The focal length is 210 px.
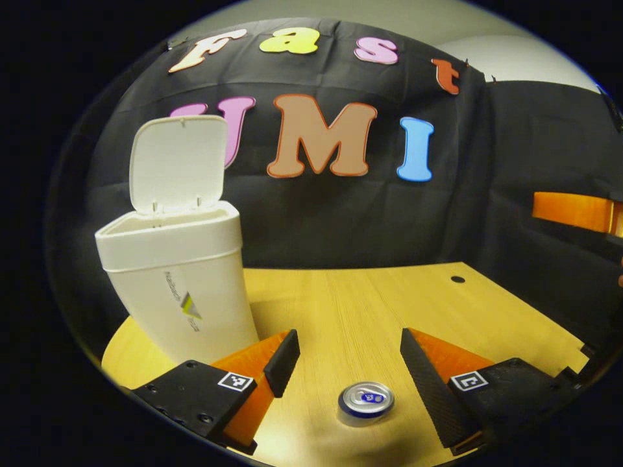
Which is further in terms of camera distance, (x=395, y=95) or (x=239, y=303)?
(x=395, y=95)

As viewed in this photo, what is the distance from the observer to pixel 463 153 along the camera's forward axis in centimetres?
56.3

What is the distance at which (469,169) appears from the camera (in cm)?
58.3

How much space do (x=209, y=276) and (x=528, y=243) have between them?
0.891 m

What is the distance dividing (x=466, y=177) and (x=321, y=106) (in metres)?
0.613

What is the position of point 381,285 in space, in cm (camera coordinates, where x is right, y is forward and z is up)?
(19.1, 53.3, -16.6)

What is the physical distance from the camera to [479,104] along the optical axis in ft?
1.480

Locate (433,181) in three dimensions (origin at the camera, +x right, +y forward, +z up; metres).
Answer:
(0.424, 0.616, 0.215)

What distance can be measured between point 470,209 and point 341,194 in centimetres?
52.9

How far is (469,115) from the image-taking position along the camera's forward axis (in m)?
0.489

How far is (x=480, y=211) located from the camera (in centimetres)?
62.5

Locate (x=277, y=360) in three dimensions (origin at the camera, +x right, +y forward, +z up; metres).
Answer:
(-0.024, 0.098, -0.083)

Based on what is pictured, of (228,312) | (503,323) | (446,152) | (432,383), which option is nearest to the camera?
(432,383)

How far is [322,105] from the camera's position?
1.694 ft

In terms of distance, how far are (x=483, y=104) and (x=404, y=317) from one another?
37.31 inches

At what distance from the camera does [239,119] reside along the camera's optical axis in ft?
1.645

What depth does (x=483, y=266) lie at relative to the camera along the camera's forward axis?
0.639 m

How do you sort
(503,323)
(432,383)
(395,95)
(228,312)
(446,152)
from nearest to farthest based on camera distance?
(432,383)
(228,312)
(503,323)
(395,95)
(446,152)

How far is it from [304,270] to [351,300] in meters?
0.202

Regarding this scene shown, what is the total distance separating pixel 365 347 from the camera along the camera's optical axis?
312 millimetres

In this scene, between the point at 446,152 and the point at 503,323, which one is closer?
the point at 503,323

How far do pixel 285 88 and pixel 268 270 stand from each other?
649mm

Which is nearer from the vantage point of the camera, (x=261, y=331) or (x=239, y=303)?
(x=239, y=303)
